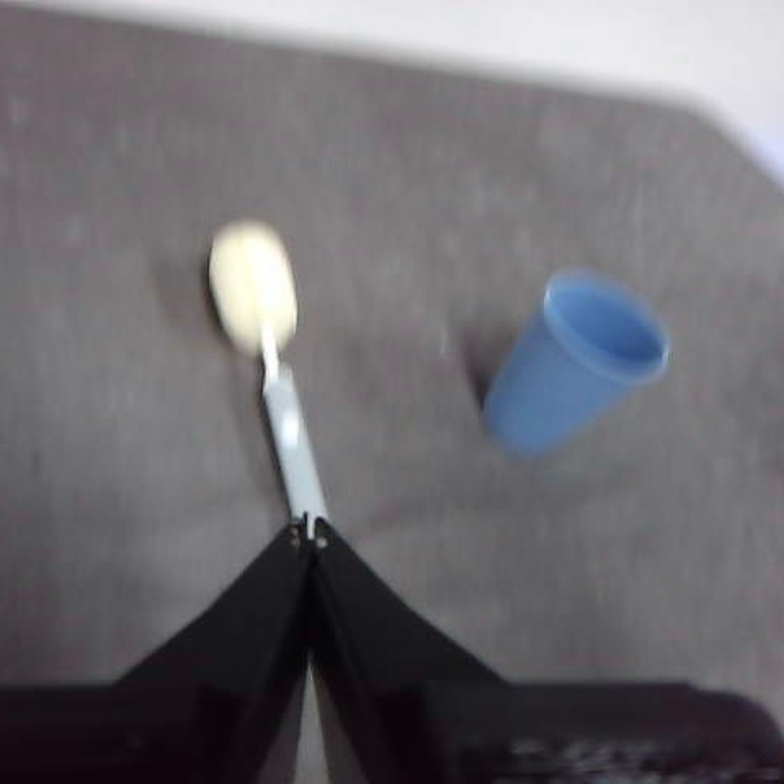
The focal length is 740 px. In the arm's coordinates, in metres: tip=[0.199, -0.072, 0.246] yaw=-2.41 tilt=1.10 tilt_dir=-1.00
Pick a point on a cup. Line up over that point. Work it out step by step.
Cup: pixel (580, 355)
Spot straight below the gripper: below the picture
Error right in the picture ≈ 0.214 m
Error up in the picture ≈ 0.238 m
Picture right, in the arm's axes = (cos(yaw), sin(yaw)) = (cos(-2.41), sin(-2.41)) = (-0.744, -0.668)
Picture up, in the arm's axes = (-sin(yaw), cos(yaw)) = (0.668, -0.744)
Move = error right * picture right + error up * picture up = 0.214 * (-0.744, -0.668) + 0.238 * (0.668, -0.744) = (0.000, -0.320) m
Goal = tip + move = (0.199, -0.072) + (0.000, -0.320) = (0.199, -0.392) m
Distance to move = sqrt(0.000^2 + (-0.320)^2) = 0.320 m
Lined up before the move (within 0.02 m)? 0.320 >= 0.02, so no
